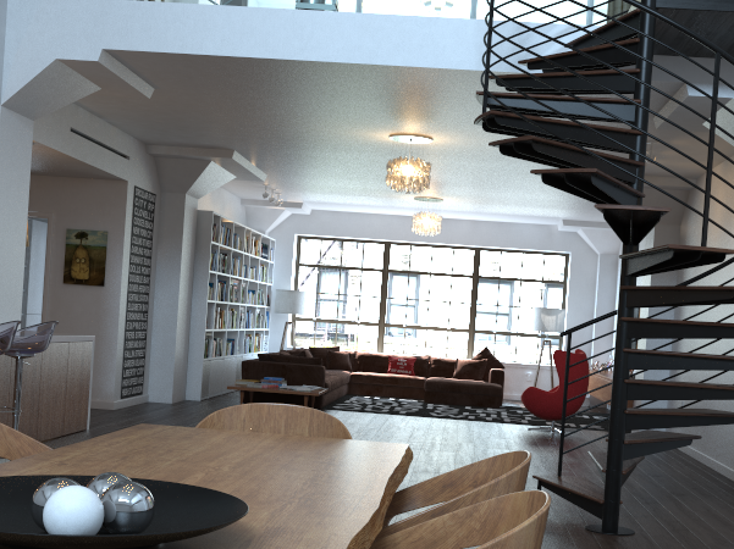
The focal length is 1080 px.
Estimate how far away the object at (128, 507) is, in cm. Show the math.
Opposite edges: (129, 480), (129, 533)
Real size ~ 9.3 cm
Size in the image = 533 - 480 = 53 px
Distance = focal length * real size / size in the image = 1080 * 9.3 / 53 = 189.5 cm
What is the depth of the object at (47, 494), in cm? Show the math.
Opposite edges: (74, 479), (35, 522)
Real size ~ 10.3 cm
Size in the image = sqrt((74 - 35)**2 + (522 - 479)**2) = 58 px
Distance = focal length * real size / size in the image = 1080 * 10.3 / 58 = 191.8 cm
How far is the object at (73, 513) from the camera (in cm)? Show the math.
Opposite edges: (42, 510), (104, 510)
Real size ~ 10.4 cm
Size in the image = 104 - 42 = 62 px
Distance = focal length * real size / size in the image = 1080 * 10.4 / 62 = 181.2 cm
